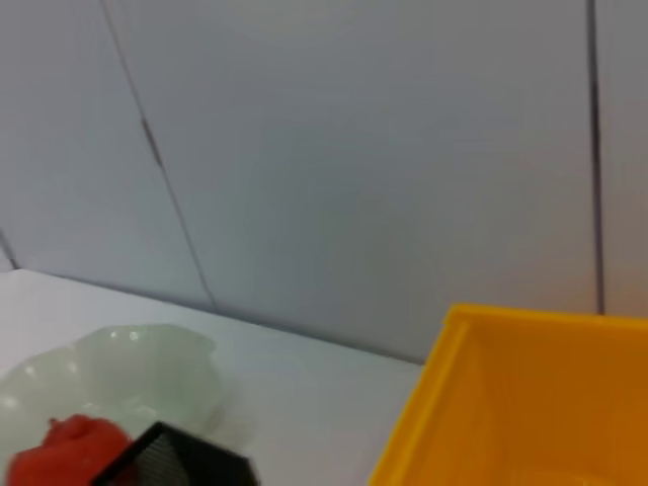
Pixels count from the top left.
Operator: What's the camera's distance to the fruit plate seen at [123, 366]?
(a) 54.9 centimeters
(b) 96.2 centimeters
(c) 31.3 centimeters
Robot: a
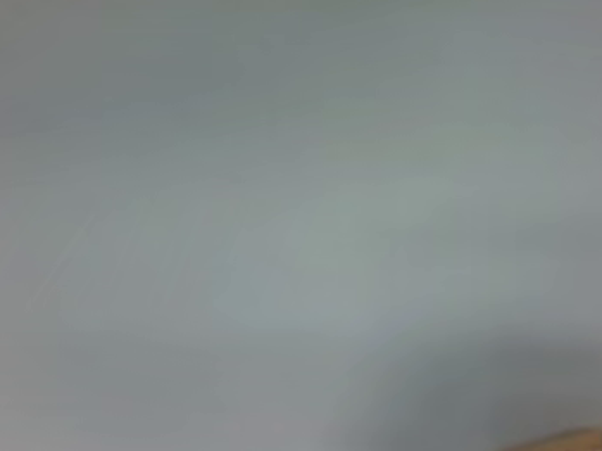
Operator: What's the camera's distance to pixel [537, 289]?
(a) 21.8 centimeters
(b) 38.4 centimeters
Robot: a
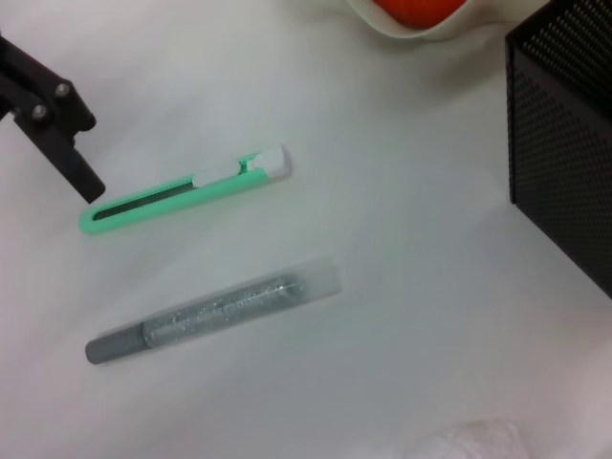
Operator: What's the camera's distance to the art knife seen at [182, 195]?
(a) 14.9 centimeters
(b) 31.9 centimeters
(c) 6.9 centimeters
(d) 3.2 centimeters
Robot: b
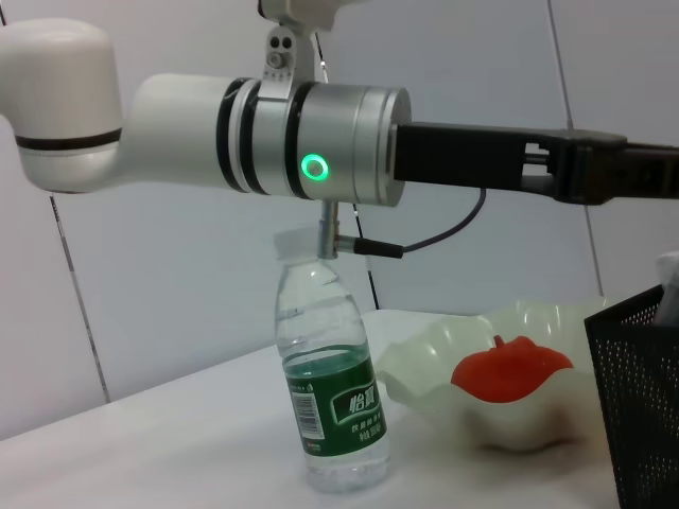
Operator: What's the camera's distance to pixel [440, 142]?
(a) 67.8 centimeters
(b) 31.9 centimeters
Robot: b
